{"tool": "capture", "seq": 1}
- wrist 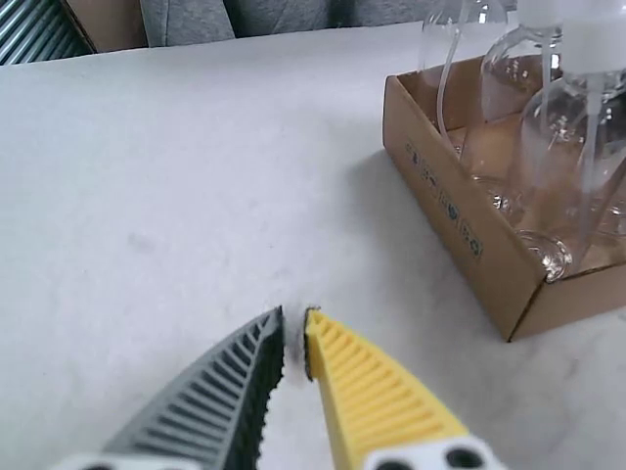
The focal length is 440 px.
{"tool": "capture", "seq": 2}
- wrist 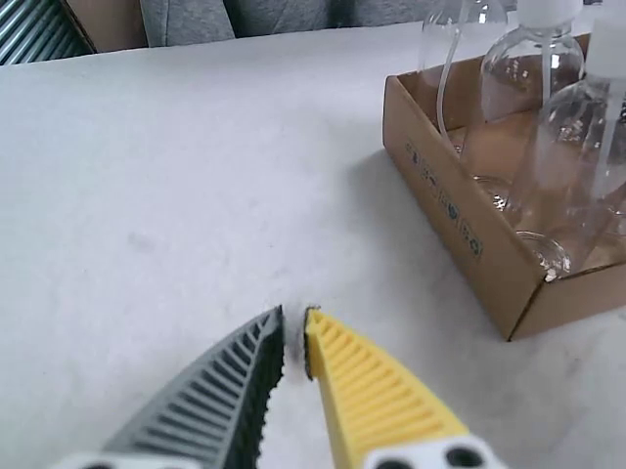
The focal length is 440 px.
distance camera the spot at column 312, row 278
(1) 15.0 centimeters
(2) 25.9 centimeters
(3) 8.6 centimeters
2
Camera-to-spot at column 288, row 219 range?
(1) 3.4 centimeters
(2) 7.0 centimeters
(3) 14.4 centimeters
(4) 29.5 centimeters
4
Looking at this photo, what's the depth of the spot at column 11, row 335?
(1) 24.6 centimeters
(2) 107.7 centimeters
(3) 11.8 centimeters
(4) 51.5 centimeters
1
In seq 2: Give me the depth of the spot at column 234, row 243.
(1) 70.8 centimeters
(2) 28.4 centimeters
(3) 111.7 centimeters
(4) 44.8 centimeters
2
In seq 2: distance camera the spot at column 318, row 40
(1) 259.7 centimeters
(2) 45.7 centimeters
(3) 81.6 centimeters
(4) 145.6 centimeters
2
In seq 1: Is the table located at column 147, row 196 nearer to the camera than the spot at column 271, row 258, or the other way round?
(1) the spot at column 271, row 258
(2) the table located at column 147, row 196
1
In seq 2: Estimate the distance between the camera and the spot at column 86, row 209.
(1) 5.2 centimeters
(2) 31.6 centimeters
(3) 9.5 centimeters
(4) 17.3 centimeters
2
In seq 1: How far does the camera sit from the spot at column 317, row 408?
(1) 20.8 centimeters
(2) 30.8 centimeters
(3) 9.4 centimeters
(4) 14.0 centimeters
1
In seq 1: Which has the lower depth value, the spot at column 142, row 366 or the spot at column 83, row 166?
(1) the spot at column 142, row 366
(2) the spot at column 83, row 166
1
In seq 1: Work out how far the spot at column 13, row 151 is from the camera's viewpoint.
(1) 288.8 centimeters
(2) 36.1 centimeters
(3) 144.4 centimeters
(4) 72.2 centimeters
2
